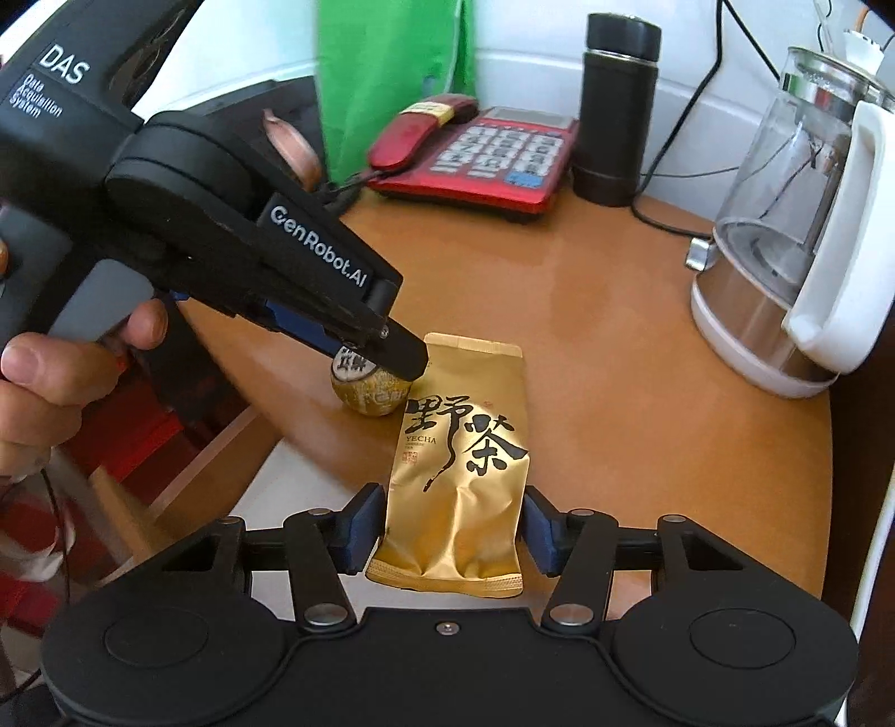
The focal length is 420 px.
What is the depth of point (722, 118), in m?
0.303
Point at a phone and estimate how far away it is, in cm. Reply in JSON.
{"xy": [442, 150], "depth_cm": 34.7}
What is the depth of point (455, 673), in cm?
4.5
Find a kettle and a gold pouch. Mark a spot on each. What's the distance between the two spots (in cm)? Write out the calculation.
Kettle: at (794, 283), depth: about 18.3 cm
Gold pouch: at (461, 458), depth: about 12.7 cm
Offset across the image: about 22.0 cm
Depth offset = 18.3 - 12.7 = 5.6 cm
Straight-line distance = sqrt(offset across the image^2 + depth offset^2) = sqrt(22.0^2 + 5.6^2) = 22.7 cm
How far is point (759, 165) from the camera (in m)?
0.171
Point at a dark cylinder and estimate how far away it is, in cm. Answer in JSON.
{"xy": [626, 132], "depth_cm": 30.7}
